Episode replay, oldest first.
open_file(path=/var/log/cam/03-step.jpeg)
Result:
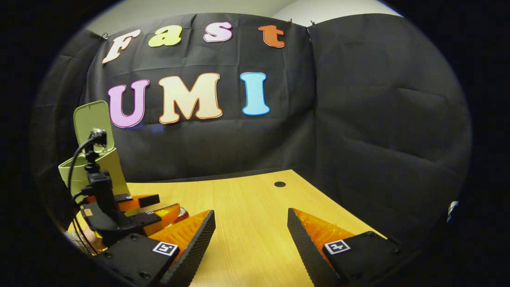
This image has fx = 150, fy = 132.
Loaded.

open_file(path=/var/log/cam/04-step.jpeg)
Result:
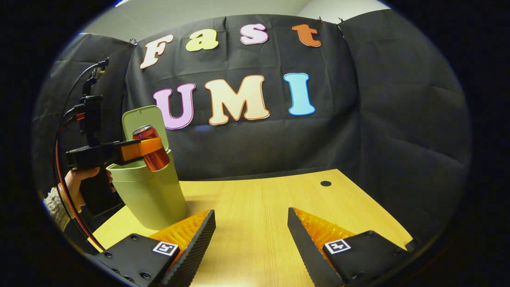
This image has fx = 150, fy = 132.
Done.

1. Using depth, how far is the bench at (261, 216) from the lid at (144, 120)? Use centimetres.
53.8 cm
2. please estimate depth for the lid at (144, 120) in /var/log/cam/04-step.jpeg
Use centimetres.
37.9 cm
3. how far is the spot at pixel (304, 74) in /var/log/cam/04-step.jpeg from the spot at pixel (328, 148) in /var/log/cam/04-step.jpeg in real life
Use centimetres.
53.6 cm
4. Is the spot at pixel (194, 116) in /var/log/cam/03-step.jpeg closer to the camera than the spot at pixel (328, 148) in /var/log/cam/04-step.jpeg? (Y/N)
Y
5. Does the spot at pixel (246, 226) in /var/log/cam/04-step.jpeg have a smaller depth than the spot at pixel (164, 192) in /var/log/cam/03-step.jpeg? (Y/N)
Y
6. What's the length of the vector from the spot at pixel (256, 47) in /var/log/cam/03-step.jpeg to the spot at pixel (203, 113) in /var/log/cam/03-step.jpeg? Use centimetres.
60.0 cm
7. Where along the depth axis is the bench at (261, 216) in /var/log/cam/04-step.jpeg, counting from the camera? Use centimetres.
48.1 cm
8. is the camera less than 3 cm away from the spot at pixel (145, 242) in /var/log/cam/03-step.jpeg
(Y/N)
N
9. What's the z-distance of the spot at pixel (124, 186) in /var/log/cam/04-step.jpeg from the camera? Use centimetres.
28.6 cm
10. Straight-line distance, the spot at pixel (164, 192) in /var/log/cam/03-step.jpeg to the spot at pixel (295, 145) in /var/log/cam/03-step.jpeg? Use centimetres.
81.0 cm
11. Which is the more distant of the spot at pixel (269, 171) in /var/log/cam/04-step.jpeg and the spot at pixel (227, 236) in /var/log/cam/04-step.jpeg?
The spot at pixel (269, 171) in /var/log/cam/04-step.jpeg
